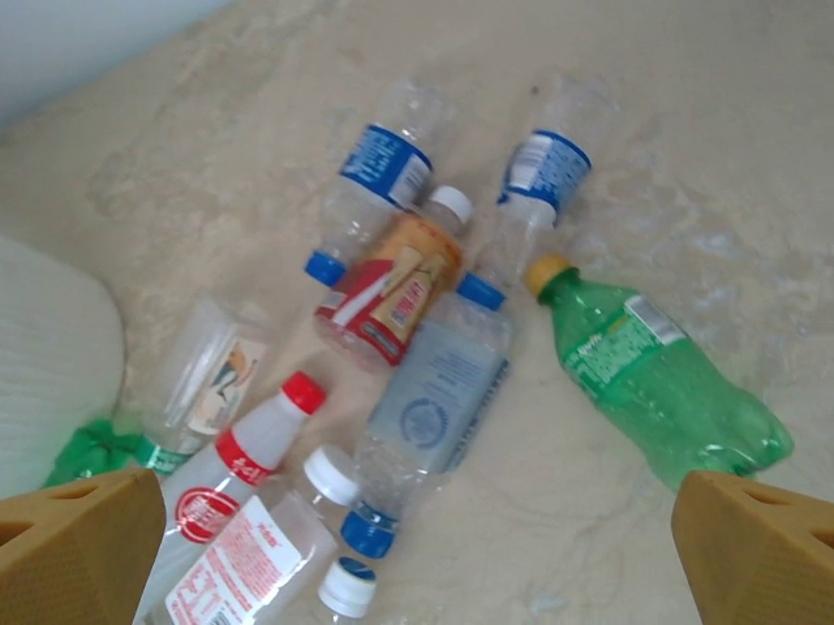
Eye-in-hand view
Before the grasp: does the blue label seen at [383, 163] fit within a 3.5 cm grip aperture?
No.
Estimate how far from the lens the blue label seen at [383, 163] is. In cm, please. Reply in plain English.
Along the camera's viewing axis, the blue label seen at [383, 163] is 34.4 cm out.
